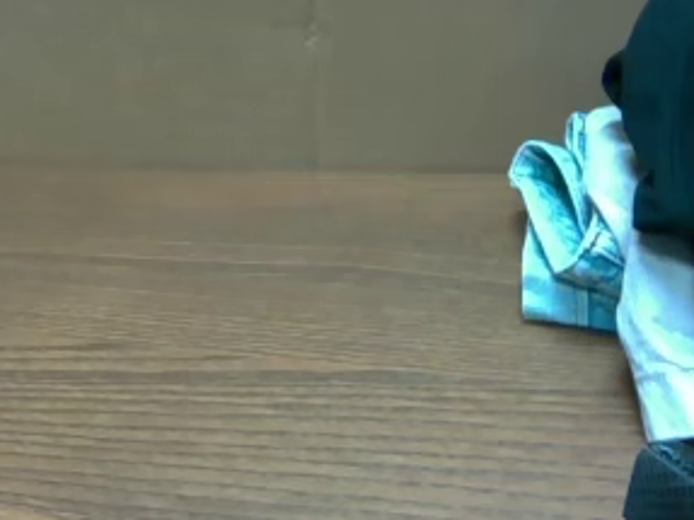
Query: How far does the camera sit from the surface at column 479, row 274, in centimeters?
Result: 49.9
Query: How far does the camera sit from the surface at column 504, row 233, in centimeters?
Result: 54.5
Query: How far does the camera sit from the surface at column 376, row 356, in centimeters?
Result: 42.9
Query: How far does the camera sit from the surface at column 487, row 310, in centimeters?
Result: 46.4
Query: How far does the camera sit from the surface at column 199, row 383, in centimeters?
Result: 41.0
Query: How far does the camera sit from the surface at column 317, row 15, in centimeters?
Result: 57.6
